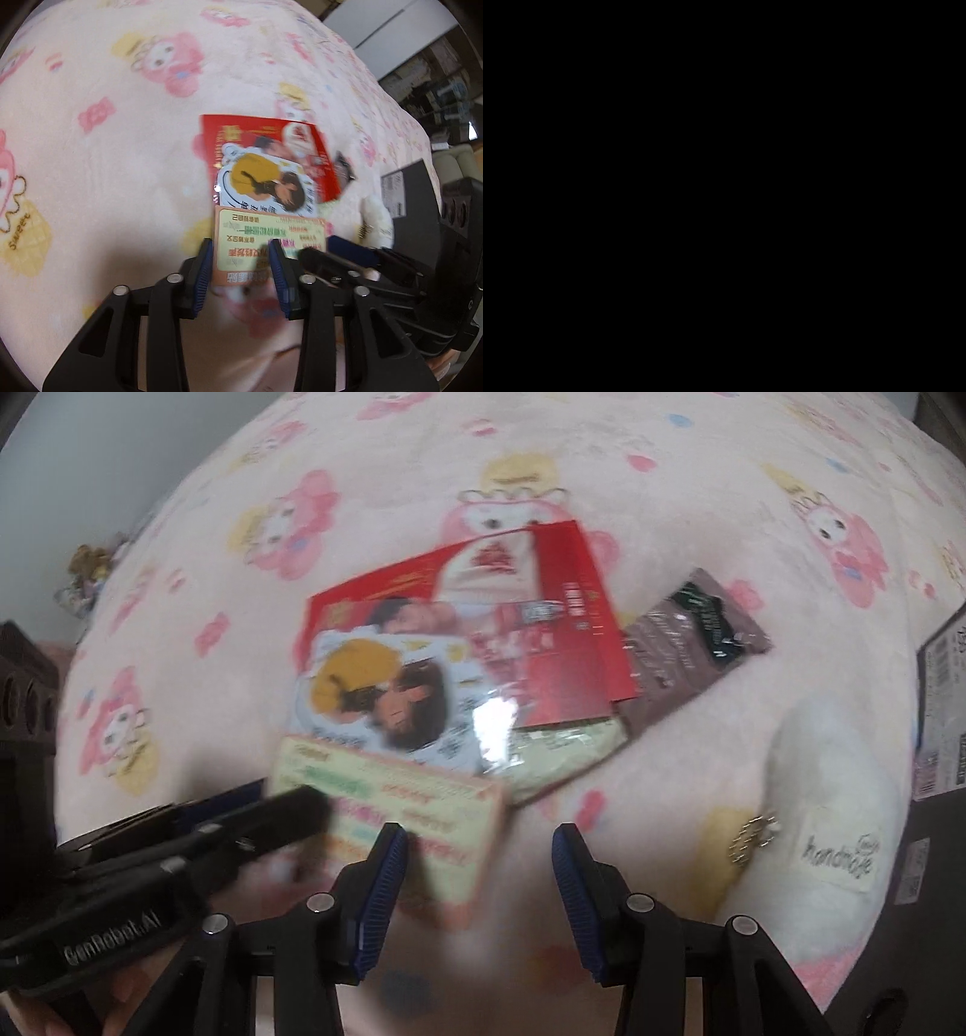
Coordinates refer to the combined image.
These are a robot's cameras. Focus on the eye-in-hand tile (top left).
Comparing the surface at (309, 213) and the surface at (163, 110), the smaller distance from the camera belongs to the surface at (163, 110).
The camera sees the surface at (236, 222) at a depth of 12.1 centimeters.
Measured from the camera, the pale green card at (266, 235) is 12.8 centimeters away.
